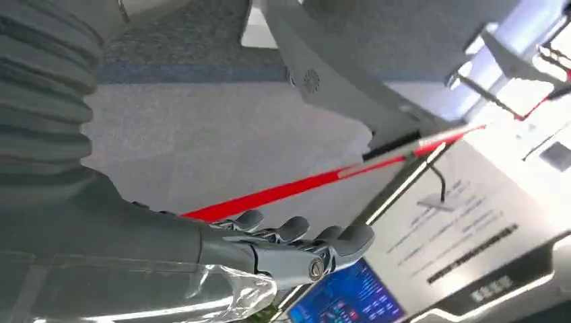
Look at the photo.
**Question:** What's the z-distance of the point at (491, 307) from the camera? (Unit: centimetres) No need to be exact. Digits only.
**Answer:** 498

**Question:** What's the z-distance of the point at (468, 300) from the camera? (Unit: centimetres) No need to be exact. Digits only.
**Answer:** 526

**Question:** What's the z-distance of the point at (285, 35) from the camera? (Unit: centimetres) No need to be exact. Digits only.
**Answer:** 126

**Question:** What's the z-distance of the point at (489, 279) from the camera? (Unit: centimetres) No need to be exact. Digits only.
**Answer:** 490

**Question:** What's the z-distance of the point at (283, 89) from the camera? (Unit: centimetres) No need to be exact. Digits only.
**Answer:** 199

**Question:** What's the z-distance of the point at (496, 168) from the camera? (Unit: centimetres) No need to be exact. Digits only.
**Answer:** 450

